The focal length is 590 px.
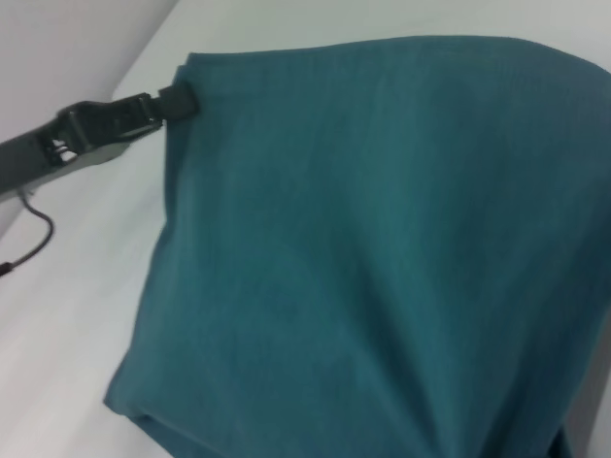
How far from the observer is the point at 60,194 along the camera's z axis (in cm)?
71.3

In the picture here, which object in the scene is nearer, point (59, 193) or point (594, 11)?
point (594, 11)

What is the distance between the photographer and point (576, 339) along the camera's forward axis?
21.9cm

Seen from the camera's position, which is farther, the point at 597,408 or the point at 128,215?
the point at 128,215

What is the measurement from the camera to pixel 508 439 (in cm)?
21.4

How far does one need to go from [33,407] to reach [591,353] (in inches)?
16.12

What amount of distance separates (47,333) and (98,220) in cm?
12.6

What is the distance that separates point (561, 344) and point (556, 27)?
20.9cm

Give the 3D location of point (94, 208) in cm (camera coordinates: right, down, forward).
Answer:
(-22.0, -2.2, 62.1)

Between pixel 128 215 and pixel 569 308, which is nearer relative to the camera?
pixel 569 308

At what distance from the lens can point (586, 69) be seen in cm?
29.5

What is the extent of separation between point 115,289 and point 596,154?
376mm

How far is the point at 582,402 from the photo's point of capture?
21.3 cm

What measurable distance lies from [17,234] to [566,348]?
675 millimetres

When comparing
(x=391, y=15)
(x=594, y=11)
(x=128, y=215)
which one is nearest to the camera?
(x=594, y=11)

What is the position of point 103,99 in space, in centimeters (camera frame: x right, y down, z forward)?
(-28.6, -18.4, 84.6)

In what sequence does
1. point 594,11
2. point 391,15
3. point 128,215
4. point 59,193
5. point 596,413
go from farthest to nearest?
point 59,193
point 128,215
point 391,15
point 594,11
point 596,413

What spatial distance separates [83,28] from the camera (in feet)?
2.689

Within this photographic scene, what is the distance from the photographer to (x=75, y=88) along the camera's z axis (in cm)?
82.1

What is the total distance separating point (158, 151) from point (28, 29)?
321 millimetres

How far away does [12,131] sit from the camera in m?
0.774

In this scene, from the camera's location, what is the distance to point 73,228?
62.5 centimetres

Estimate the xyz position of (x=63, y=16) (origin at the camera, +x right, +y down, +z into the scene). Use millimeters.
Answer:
(-323, -286, 800)
